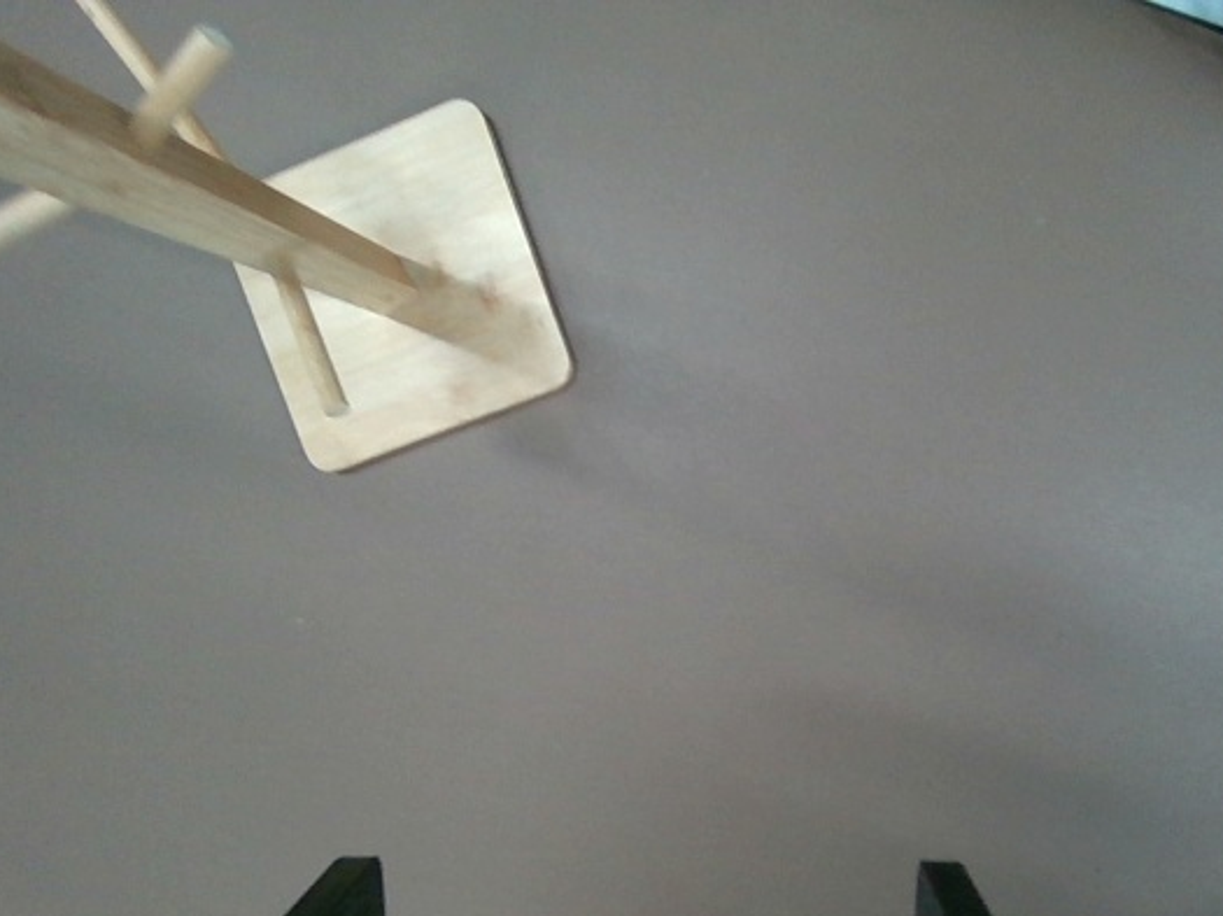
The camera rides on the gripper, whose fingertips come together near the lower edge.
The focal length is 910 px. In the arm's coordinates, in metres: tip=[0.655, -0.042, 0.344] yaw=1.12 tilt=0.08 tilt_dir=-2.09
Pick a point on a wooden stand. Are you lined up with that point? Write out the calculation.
Wooden stand: pixel (399, 290)
Going straight down, the gripper lands at: (737, 628)
Gap right in the image ≈ -0.173 m
Gap up in the image ≈ 0.186 m
Image right, in the arm's axes = (cos(yaw), sin(yaw)) = (cos(1.12), sin(1.12)) = (0.436, 0.900)
Image up, in the arm's axes = (-sin(yaw), cos(yaw)) = (-0.900, 0.436)
Move = gap right · image right + gap up · image up = -0.173 · (0.436, 0.900) + 0.186 · (-0.900, 0.436) = (-0.243, -0.075) m
Target = tip + move = (0.655, -0.042) + (-0.243, -0.075) = (0.412, -0.117) m
Distance to move = √((-0.243)² + (-0.075)²) = 0.254 m
Lined up (within 0.02 m)? 0.254 ≥ 0.02, so no
